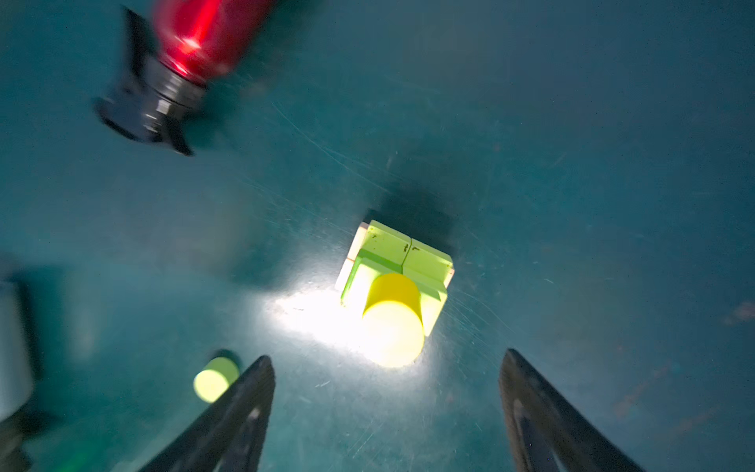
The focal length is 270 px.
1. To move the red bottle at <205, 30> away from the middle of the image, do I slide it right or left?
left
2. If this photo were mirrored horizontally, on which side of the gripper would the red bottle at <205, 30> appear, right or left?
right
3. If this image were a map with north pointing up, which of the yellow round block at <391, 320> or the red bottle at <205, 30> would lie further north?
the red bottle
